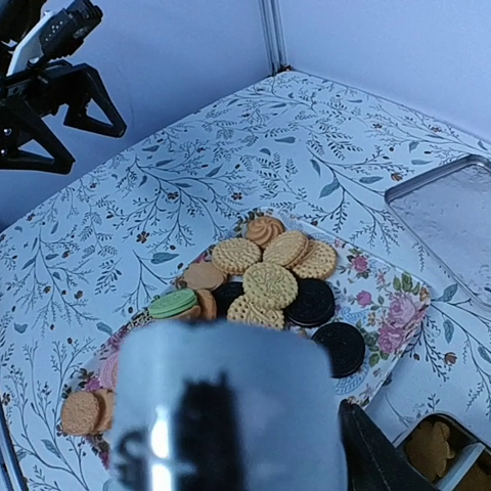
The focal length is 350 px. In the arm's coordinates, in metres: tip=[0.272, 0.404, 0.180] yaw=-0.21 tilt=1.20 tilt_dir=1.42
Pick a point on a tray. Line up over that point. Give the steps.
Tray: pixel (476, 220)
Going straight down, the gripper lands at: (269, 421)
Gap right in the picture: about 0.214 m
Gap up in the picture: about 0.225 m
Picture right, in the arm's axes = (cos(yaw), sin(yaw)) = (cos(-0.21), sin(-0.21)) = (0.978, -0.208)
Picture up, in the arm's axes = (-sin(yaw), cos(yaw)) = (0.208, 0.978)
Move = gap right * picture right + gap up * picture up = 0.214 * (0.978, -0.208) + 0.225 * (0.208, 0.978) = (0.256, 0.176) m
New position = tip + move = (0.272, 0.404) + (0.256, 0.176) = (0.528, 0.580) m
Length of the move = sqrt(0.256^2 + 0.176^2) = 0.311 m
Already lined up (within 0.02 m)? 0.311 >= 0.02, so no
